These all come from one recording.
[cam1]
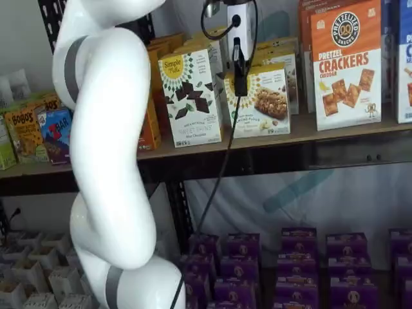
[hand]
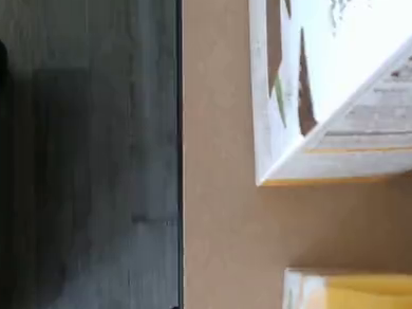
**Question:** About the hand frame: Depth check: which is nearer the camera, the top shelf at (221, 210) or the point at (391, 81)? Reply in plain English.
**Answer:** Depth-wise, of the top shelf at (221, 210) and the point at (391, 81), the nearer is the point at (391, 81).

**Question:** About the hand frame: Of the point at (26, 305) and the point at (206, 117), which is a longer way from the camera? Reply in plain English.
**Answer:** Of the point at (26, 305) and the point at (206, 117), the one sitting further away is the point at (26, 305).

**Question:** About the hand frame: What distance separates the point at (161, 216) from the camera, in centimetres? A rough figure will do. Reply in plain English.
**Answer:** The distance from the camera to the point at (161, 216) is 100cm.

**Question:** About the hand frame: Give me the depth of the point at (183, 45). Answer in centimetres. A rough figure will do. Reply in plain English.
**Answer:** From the lens, the point at (183, 45) is about 27cm away.

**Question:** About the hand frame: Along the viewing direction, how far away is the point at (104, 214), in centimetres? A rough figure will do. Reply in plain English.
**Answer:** The depth at the point at (104, 214) is 100cm.

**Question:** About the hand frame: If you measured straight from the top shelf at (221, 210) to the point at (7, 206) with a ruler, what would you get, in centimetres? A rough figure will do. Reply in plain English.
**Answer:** The straight-line distance between the top shelf at (221, 210) and the point at (7, 206) is 80cm.

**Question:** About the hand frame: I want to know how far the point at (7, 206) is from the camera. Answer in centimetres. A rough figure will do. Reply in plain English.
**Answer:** Looking through the camera, the point at (7, 206) is about 100cm away.

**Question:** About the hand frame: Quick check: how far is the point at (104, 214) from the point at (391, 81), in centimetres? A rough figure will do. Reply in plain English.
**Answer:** The real-world distance between the point at (104, 214) and the point at (391, 81) is approximately 93cm.

